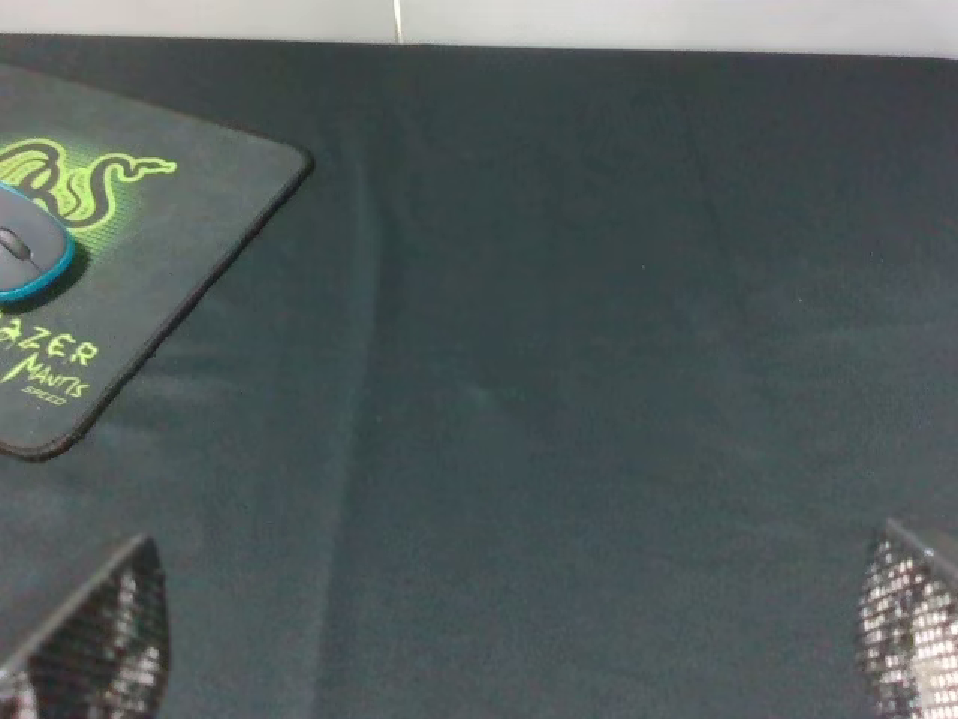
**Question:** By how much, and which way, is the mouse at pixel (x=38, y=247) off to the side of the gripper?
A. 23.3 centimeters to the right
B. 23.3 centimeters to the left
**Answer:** B

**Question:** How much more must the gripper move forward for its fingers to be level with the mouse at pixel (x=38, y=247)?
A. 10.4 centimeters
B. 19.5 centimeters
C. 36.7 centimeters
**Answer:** C

